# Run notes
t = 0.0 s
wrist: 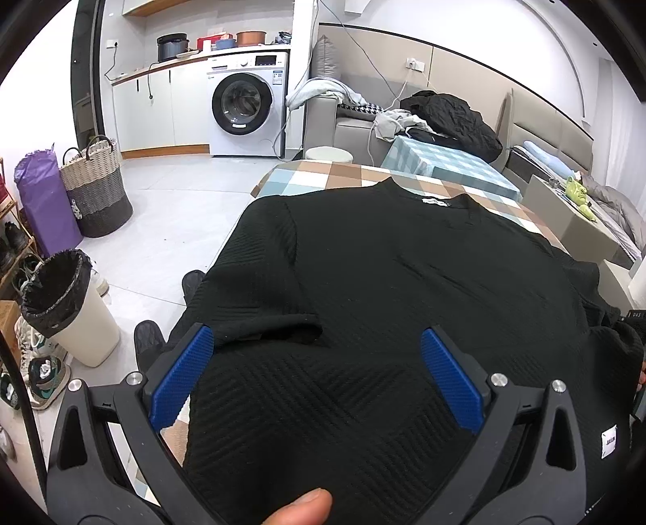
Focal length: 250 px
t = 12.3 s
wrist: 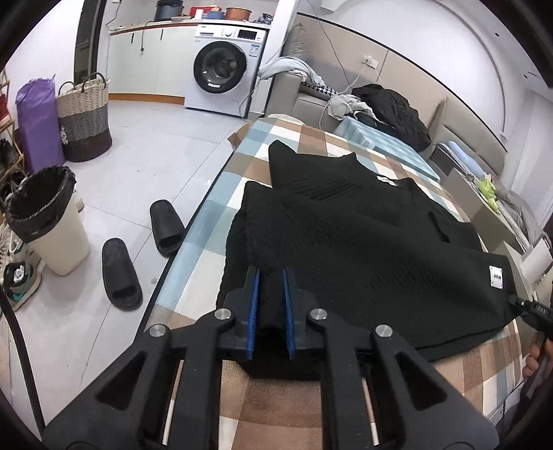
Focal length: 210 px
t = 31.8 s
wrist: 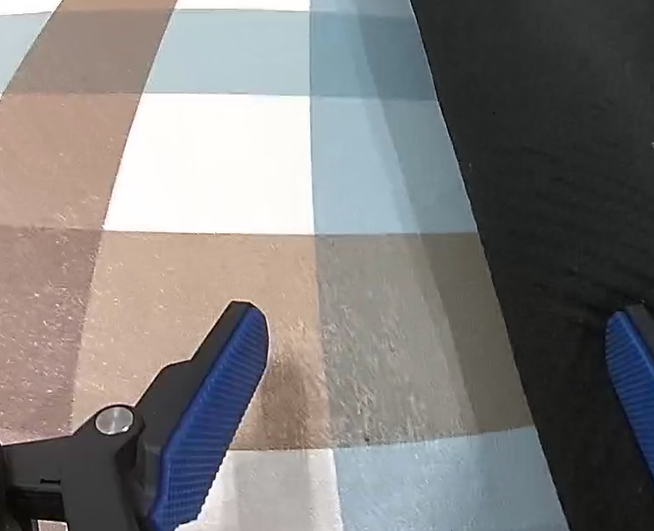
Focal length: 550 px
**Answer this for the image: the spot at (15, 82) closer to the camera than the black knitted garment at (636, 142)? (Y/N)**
N

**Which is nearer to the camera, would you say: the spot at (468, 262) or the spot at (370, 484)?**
The spot at (370, 484)

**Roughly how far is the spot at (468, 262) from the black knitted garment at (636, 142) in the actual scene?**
6.2 centimeters

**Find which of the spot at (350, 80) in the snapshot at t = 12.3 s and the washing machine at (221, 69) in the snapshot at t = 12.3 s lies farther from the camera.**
The spot at (350, 80) in the snapshot at t = 12.3 s

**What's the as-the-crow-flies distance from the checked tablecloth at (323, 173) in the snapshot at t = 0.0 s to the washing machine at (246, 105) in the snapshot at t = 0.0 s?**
155.9 centimeters

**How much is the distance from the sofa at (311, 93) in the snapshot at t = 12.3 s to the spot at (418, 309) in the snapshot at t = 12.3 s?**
178.7 centimeters

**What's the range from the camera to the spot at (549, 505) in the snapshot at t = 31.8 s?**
11.6 centimeters

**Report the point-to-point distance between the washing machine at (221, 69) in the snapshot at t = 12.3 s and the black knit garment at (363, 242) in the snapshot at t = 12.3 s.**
193.7 centimeters

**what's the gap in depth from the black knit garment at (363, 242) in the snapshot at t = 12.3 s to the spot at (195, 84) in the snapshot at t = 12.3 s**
139.1 centimeters

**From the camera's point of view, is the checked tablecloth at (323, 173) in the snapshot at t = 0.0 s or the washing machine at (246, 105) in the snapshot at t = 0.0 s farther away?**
The washing machine

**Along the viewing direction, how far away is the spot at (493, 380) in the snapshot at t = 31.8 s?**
13.5 centimeters

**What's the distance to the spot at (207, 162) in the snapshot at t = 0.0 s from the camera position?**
178.1 centimeters

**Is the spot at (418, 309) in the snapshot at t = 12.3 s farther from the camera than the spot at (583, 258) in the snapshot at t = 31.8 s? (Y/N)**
Y

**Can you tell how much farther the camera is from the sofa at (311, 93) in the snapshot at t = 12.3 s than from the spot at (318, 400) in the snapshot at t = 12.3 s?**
142.3 centimeters

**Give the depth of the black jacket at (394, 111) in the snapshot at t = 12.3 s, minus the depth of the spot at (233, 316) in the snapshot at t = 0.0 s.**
130.1 centimeters

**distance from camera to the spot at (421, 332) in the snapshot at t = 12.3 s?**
14.7 centimeters

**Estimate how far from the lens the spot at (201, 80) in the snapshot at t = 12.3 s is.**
151.3 centimeters

